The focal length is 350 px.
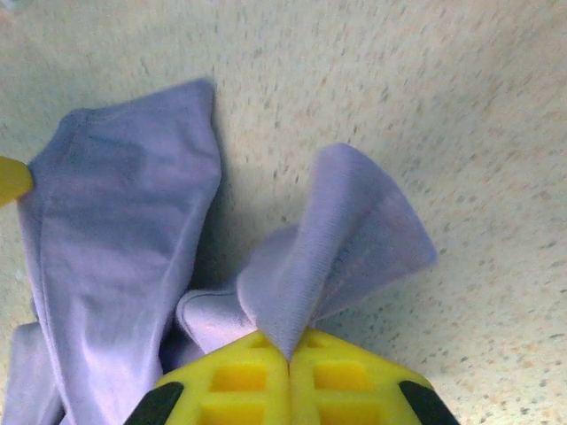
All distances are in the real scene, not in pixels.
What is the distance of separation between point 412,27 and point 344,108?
6.7 centimetres

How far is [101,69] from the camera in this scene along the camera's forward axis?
310mm

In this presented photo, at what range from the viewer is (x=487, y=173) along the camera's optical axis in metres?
0.195

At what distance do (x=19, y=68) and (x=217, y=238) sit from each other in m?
0.297

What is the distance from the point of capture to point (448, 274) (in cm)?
19.4

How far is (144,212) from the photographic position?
0.708 feet

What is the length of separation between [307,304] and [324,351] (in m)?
0.012

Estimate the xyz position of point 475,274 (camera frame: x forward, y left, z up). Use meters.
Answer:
(0.190, -0.105, -0.033)

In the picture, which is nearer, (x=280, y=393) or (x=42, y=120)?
(x=280, y=393)

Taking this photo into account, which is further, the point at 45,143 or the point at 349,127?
the point at 45,143

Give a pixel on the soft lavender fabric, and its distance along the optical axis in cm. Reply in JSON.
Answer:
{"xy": [125, 240], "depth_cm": 19.8}

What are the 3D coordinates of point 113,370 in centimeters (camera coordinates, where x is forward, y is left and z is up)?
(16.4, 8.2, -7.4)

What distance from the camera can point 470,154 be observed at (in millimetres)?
199

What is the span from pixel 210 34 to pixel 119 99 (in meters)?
0.097

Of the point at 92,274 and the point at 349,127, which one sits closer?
the point at 92,274

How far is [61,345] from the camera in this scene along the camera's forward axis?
172mm

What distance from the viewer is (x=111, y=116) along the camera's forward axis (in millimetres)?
262

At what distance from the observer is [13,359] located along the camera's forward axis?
27.3 cm
